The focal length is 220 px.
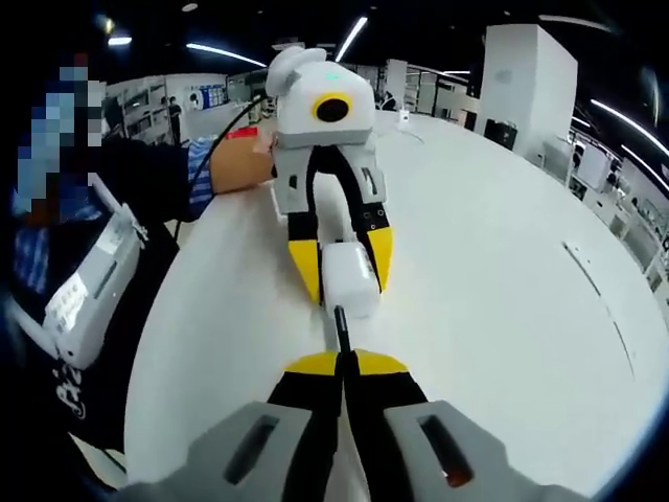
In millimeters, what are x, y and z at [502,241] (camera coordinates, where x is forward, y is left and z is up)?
(243, -208, 19)

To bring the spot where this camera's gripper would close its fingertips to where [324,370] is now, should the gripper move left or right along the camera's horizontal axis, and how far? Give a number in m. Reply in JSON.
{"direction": "left", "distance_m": 0.021}

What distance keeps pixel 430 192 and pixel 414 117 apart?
128.4 centimetres

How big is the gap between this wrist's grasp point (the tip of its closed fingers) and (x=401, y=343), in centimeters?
3.4

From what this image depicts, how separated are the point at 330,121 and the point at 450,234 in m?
0.187

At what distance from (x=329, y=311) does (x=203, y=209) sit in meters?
0.287

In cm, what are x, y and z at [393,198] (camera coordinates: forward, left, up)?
(30.5, -6.7, 8.1)

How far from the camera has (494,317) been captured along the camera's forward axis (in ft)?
0.520

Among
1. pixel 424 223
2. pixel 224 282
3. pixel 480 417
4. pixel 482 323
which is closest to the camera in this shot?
pixel 480 417

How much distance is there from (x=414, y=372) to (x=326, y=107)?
194mm

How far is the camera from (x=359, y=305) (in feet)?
0.497

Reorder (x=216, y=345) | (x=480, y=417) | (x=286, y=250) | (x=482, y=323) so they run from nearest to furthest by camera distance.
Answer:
1. (x=480, y=417)
2. (x=216, y=345)
3. (x=482, y=323)
4. (x=286, y=250)

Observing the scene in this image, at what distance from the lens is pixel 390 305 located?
17.1 centimetres

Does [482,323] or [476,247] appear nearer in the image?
[482,323]

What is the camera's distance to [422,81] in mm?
4491

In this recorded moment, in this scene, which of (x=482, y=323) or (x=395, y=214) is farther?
(x=395, y=214)

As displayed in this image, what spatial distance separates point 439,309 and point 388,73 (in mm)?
6531

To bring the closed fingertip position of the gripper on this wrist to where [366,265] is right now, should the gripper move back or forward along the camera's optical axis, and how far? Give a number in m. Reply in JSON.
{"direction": "forward", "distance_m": 0.032}

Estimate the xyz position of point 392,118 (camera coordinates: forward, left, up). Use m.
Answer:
(1.042, -0.252, 0.758)

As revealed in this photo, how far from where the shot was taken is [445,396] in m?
0.113

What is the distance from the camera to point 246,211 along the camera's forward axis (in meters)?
0.270

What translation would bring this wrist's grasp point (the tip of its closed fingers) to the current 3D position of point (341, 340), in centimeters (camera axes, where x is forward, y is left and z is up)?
(0.3, 1.5, 0.2)

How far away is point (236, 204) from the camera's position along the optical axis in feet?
0.938

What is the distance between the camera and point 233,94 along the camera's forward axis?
3.698 metres

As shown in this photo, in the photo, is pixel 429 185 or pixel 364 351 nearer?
pixel 364 351

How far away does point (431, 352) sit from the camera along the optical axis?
13.9cm

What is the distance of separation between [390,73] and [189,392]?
666.7 centimetres
